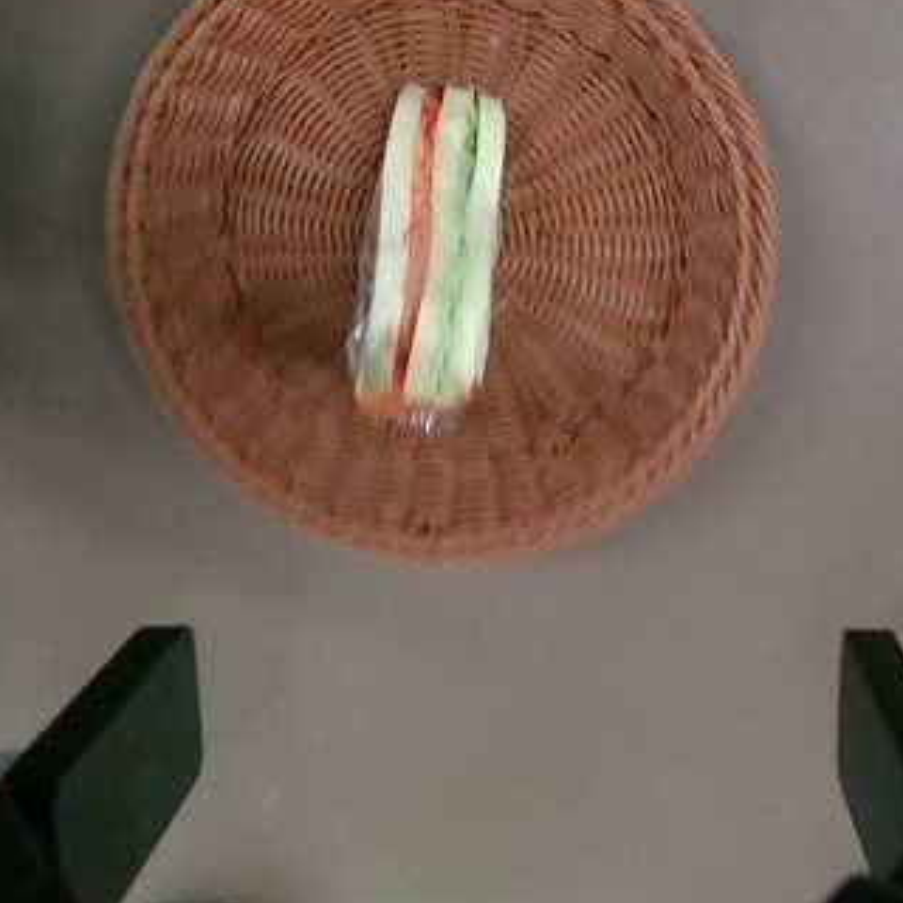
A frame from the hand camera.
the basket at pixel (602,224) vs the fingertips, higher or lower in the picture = higher
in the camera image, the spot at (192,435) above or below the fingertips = above
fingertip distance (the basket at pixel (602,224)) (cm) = 36.5
